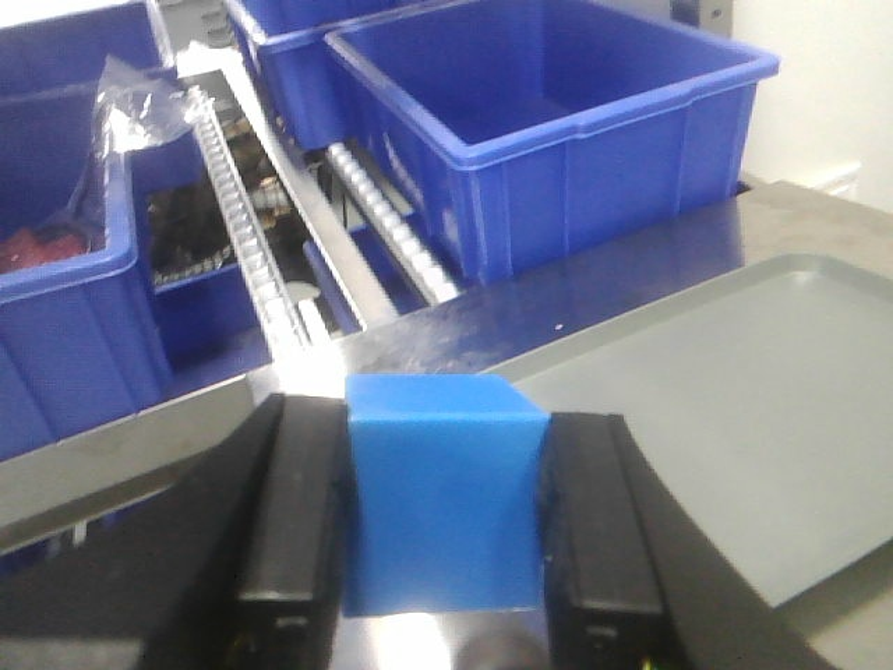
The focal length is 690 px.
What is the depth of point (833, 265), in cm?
56.5
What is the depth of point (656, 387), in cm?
49.5
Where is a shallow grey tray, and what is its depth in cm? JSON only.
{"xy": [748, 380], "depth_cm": 48.7}
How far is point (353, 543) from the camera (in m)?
0.115
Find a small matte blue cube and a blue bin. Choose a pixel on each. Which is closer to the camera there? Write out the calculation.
Small matte blue cube: pixel (444, 445), depth ≈ 11.4 cm
Blue bin: pixel (544, 129), depth ≈ 61.3 cm
Depths: 11.4 < 61.3
Answer: small matte blue cube
